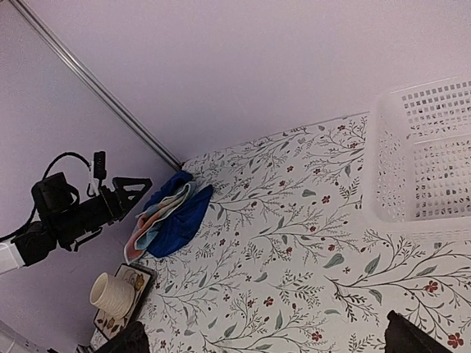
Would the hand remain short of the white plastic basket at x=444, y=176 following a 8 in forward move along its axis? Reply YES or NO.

YES

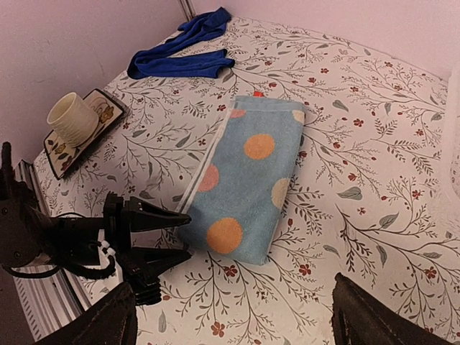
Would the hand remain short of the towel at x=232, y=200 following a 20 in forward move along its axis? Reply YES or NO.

NO

